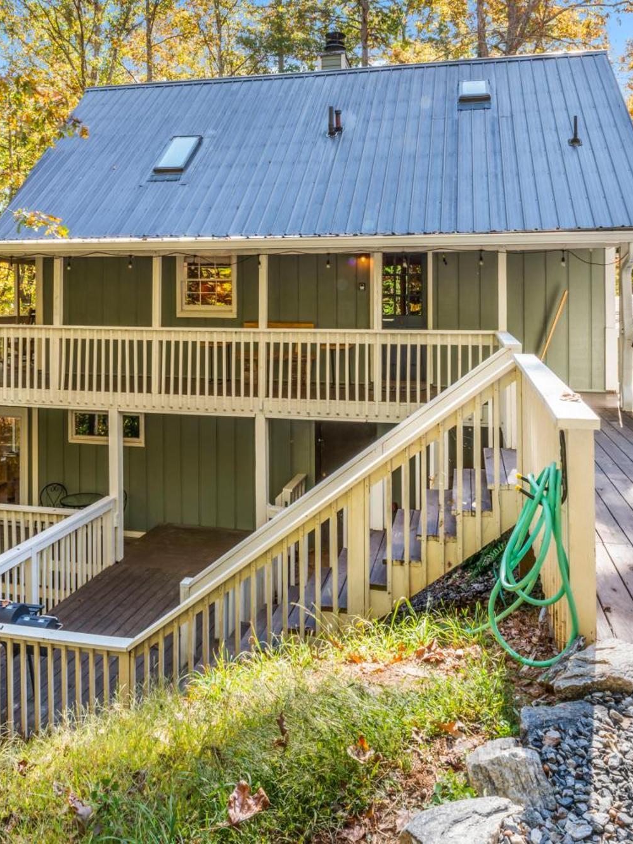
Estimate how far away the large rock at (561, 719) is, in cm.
244.3
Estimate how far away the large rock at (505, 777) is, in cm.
218.6
